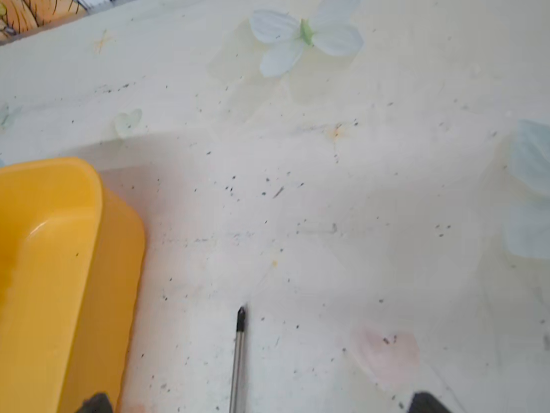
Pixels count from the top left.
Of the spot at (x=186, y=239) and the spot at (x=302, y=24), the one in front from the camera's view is the spot at (x=186, y=239).
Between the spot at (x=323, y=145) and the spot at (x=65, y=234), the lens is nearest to the spot at (x=323, y=145).
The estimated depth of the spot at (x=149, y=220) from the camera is 0.276 m.
